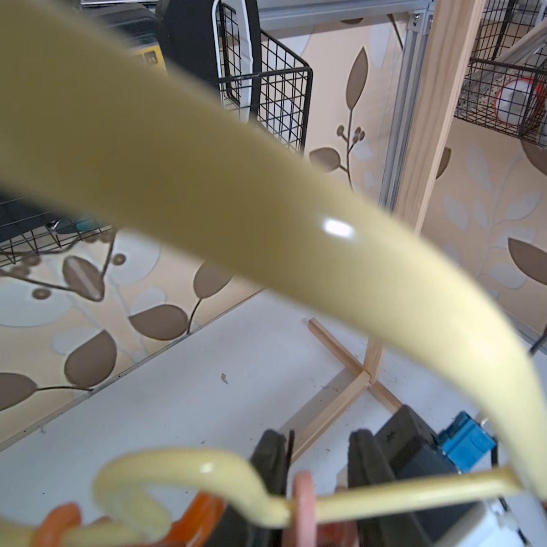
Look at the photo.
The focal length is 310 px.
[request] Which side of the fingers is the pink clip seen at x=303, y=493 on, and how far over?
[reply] left by 0.3 cm
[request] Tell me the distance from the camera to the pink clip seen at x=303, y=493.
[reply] 6.6 cm
